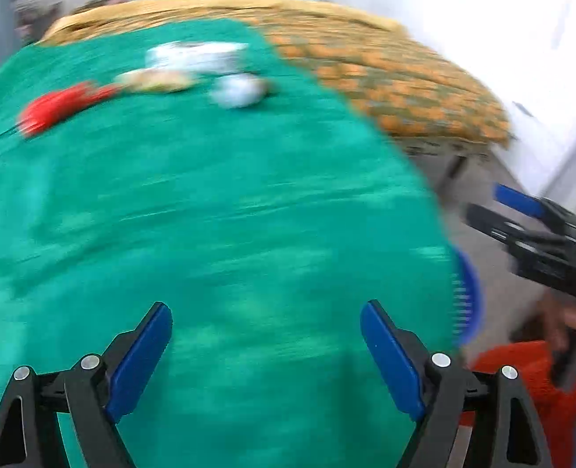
1. Q: distance between the green-covered table at (178, 227) and the red wrapper at (55, 105) (inches)?
9.3
2. Tell me how far into the scene the white box at (197, 56) sits, measured from the camera. I need it in inches.
11.5
3. Which is closer to where the photo was taken from, the green-covered table at (178, 227) or the beige wrapper at (155, 80)?
green-covered table
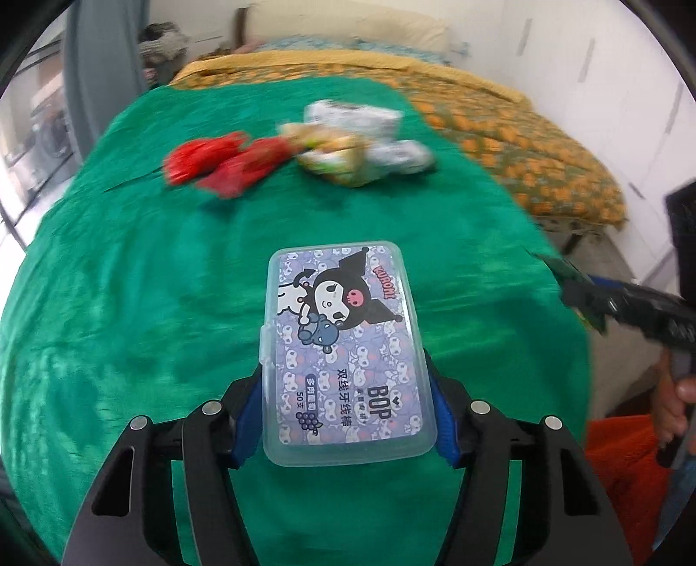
4. Q: distance between point (379, 260) and the floss box at (343, 348) (inches)?
1.6
5. Tell me how far into the scene the floss box at (343, 348) sits, measured from the camera. I need it in inches.
3.7
6. Which is closer to where the photo was taken from, the crumpled snack bag at (343, 157) or point (369, 516)?
point (369, 516)
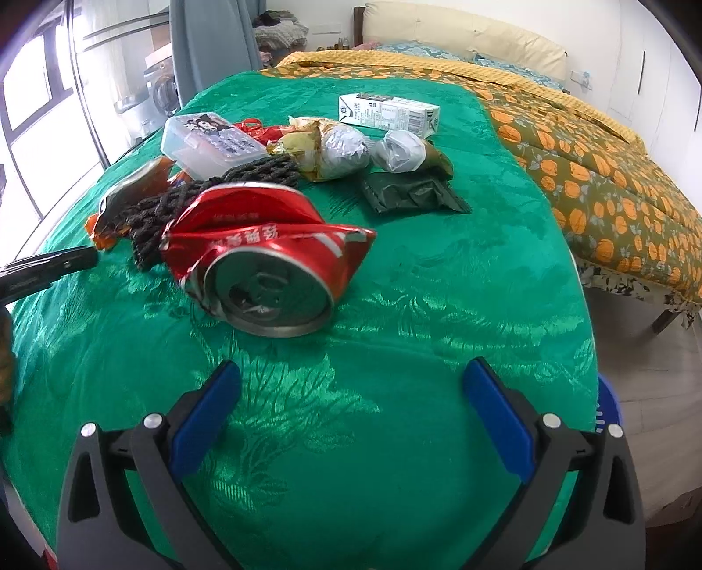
7. Q: distance between the foil ball at (342, 154) and point (363, 378) (inches)?
5.8
8. Tell me how far into the scene the milk carton at (388, 112) sits, measured from the camera. I need it in inches.
10.1
9. Which is closer to where the photo was taken from, the dark green pouch at (408, 192) or point (431, 390)?
point (431, 390)
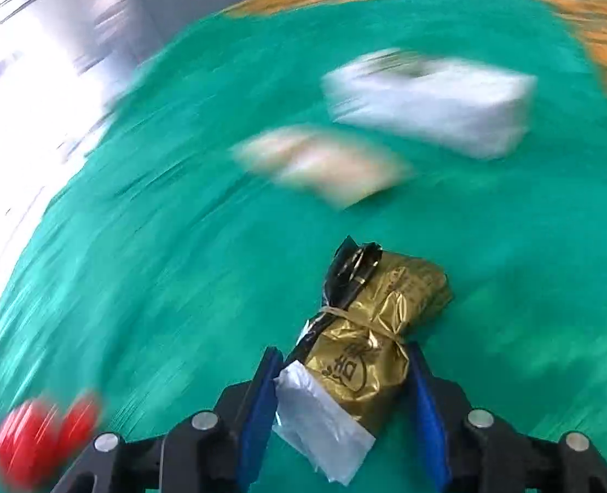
10. Q: distance between point (116, 233) and the bedspread at (530, 297) (inches)?
11.2
11. Tell me how far into the scene the bedspread at (530, 297) sits, measured from the camera. I need it in inches.
4.6
12. Which is closer to where the photo was taken from, point (270, 241) or point (364, 372)?
point (364, 372)
